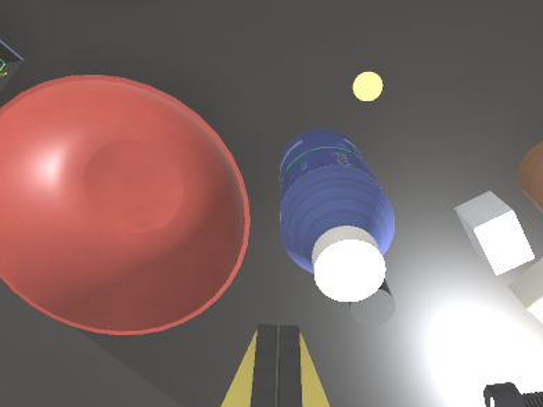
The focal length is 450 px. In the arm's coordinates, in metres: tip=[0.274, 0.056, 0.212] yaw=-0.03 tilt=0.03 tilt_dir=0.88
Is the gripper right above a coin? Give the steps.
Coin: pixel (367, 86)
Where the gripper would land: (277, 153)
Offset right in the picture ≈ 0.059 m
Offset up in the picture ≈ 0.048 m
Picture right, in the arm's axes = (cos(yaw), sin(yaw)) = (cos(-0.03), sin(-0.03)) = (1.000, -0.030)
Picture up, in the arm's axes = (-sin(yaw), cos(yaw)) = (0.030, 1.000)
Move = offset right × picture right + offset up × picture up = 0.059 × (1.000, -0.030) + 0.048 × (0.030, 1.000) = (0.060, 0.046) m
Goal = tip + move = (0.274, 0.056) + (0.060, 0.046) = (0.334, 0.102) m
Length of the move = √(0.060² + 0.046²) = 0.076 m
Lined up (within 0.02 m)? 0.076 ≥ 0.02, so no
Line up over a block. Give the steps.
Block: pixel (495, 233)
Where the gripper would land: (277, 153)
Offset right in the picture ≈ 0.143 m
Offset up in the picture ≈ -0.041 m
Picture right, in the arm's axes = (cos(yaw), sin(yaw)) = (cos(-0.03), sin(-0.03)) = (1.000, -0.030)
Picture up, in the arm's axes = (-sin(yaw), cos(yaw)) = (0.030, 1.000)
Move = offset right × picture right + offset up × picture up = 0.143 × (1.000, -0.030) + (-0.041) × (0.030, 1.000) = (0.142, -0.045) m
Goal = tip + move = (0.274, 0.056) + (0.142, -0.045) = (0.416, 0.011) m
Length of the move = √(0.142² + (-0.045)²) = 0.149 m
Already lined up (within 0.02 m)? 0.149 ≥ 0.02, so no
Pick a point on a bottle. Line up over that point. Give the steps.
Bottle: pixel (334, 215)
Where the gripper would land: (277, 153)
Offset right in the picture ≈ 0.026 m
Offset up in the picture ≈ 0.006 m, after correcting for the viewing angle (in raw pixels, the point is below the landing spot)
Picture right, in the arm's axes = (cos(yaw), sin(yaw)) = (cos(-0.03), sin(-0.03)) = (1.000, -0.030)
Picture up, in the arm's axes = (-sin(yaw), cos(yaw)) = (0.030, 1.000)
Move = offset right × picture right + offset up × picture up = 0.026 × (1.000, -0.030) + 0.006 × (0.030, 1.000) = (0.026, 0.005) m
Goal = tip + move = (0.274, 0.056) + (0.026, 0.005) = (0.300, 0.061) m
Length of the move = √(0.026² + 0.005²) = 0.026 m
Already lined up (within 0.02 m)? 0.026 ≥ 0.02, so no
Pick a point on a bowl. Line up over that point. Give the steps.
Bowl: pixel (107, 204)
Where the gripper would land: (277, 153)
Offset right in the picture ≈ -0.121 m
Offset up in the picture ≈ -0.041 m
Picture right, in the arm's axes = (cos(yaw), sin(yaw)) = (cos(-0.03), sin(-0.03)) = (1.000, -0.030)
Picture up, in the arm's axes = (-sin(yaw), cos(yaw)) = (0.030, 1.000)
Move = offset right × picture right + offset up × picture up = -0.121 × (1.000, -0.030) + (-0.041) × (0.030, 1.000) = (-0.122, -0.037) m
Goal = tip + move = (0.274, 0.056) + (-0.122, -0.037) = (0.152, 0.019) m
Length of the move = √((-0.122)² + (-0.037)²) = 0.127 m
Already lined up (within 0.02 m)? 0.127 ≥ 0.02, so no
